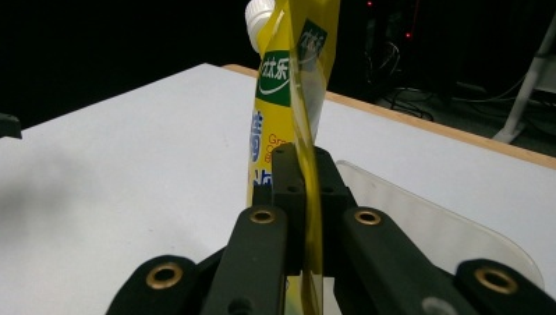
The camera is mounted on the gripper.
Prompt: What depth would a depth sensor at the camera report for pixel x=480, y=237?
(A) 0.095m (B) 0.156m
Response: B

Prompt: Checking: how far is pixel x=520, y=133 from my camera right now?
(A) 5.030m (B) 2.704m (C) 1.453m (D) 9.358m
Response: C

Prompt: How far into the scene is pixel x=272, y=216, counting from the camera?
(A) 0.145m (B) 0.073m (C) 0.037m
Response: B

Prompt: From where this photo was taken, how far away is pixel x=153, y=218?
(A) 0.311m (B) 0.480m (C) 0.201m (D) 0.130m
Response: A

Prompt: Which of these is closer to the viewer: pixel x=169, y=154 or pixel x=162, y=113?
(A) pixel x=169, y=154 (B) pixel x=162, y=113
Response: A

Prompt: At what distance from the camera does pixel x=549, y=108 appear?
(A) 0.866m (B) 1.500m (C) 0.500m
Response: B

